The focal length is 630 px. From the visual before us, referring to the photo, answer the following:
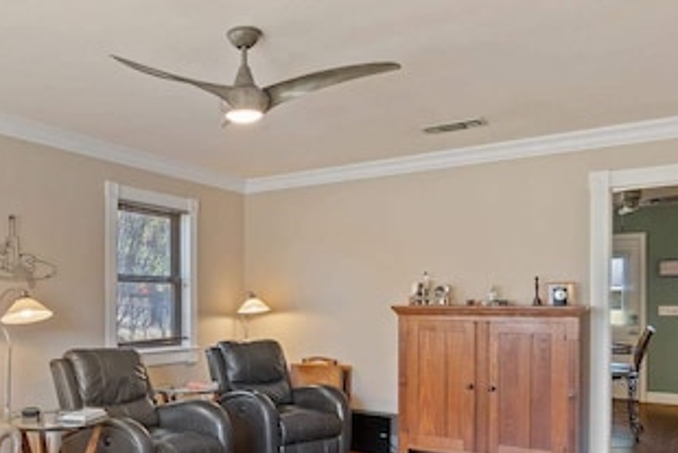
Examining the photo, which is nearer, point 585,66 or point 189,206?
point 585,66

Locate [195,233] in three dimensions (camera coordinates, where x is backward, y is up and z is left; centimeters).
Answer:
(-566, -6, 131)

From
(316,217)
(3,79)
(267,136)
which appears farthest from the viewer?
(316,217)

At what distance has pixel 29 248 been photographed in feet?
13.3

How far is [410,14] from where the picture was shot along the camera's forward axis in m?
2.96

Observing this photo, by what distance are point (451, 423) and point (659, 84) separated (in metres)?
2.56

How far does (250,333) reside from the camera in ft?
20.6

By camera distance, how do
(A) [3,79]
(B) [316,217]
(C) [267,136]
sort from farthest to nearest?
(B) [316,217] > (C) [267,136] > (A) [3,79]

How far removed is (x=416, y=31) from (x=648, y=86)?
5.60 feet

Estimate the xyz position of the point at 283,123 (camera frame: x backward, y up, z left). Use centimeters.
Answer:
(-449, 69, 41)

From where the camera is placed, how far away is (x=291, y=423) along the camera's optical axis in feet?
15.0

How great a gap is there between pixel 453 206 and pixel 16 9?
382 cm

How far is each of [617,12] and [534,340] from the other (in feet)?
7.91

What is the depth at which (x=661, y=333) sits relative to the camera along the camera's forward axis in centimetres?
848

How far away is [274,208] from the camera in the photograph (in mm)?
6312

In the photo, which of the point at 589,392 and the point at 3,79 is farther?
the point at 589,392

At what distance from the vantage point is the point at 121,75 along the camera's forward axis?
11.1 ft

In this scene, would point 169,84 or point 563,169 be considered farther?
point 563,169

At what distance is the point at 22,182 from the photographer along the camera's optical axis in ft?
13.3

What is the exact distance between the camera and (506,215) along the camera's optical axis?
17.7ft

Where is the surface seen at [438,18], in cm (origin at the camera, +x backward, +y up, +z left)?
(-303, 88, -39)

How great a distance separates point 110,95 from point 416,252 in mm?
2981

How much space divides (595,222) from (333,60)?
8.68 ft
